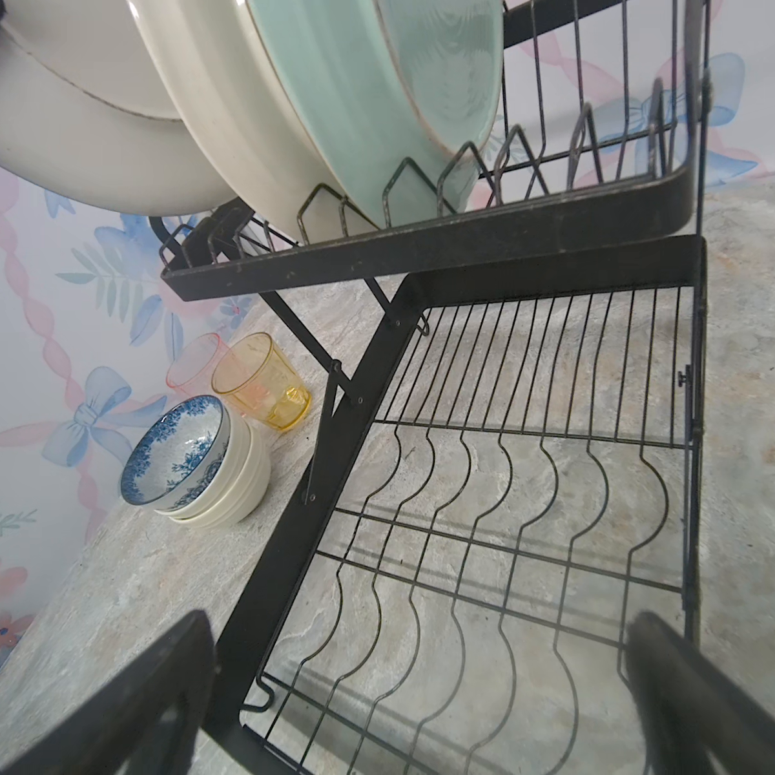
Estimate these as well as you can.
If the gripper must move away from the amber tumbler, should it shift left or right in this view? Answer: Right
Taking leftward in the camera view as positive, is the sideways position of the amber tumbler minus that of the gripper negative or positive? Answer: Positive
